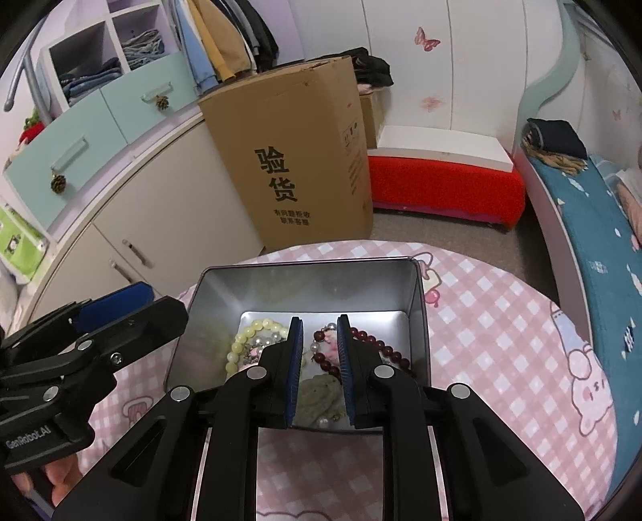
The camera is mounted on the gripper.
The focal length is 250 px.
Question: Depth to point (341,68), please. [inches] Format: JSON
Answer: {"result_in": 22.7}

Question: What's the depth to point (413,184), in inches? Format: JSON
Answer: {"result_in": 40.4}

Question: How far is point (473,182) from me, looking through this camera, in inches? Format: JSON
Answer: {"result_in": 34.9}

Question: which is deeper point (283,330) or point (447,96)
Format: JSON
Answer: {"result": "point (447,96)"}

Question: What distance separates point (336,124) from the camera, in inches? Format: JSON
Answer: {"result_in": 23.8}

